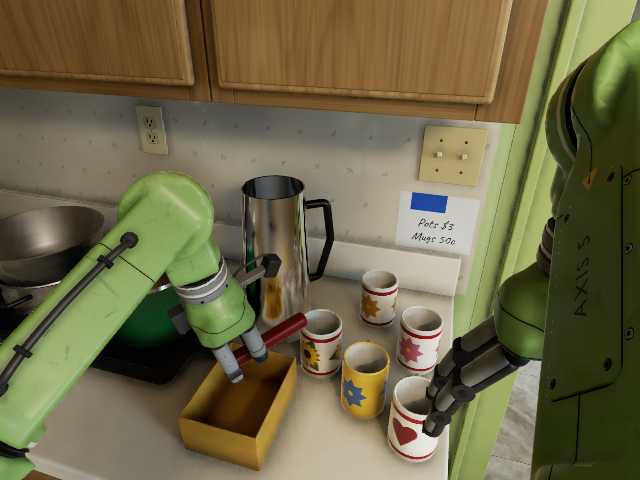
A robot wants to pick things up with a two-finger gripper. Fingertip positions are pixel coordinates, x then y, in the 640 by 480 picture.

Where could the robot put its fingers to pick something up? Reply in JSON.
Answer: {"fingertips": [[336, 368], [393, 375]]}

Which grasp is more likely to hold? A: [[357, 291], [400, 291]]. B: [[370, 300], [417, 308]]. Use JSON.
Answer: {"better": "A", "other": "finger_hits_object"}

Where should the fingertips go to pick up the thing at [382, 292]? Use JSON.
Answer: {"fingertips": [[356, 289], [401, 294]]}

